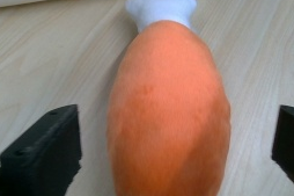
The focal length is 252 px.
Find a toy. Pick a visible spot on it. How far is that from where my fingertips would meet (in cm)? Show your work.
Where the fingertips would meet: at (176, 120), depth ≈ 11.4 cm
Toy: at (168, 126), depth ≈ 12.3 cm
Forward = object depth - fingertip depth = 12.3 - 11.4 = 0.9 cm
Right of the fingertips ≈ -0.3 cm
Down from the fingertips ≈ 0.4 cm
Total distance = √(forward² + right² + down²) = √(0.9² + (-0.3)² + 0.4²) = 1.0 cm
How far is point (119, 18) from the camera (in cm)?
20.5
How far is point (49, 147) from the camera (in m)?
0.071
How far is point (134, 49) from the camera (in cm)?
15.3
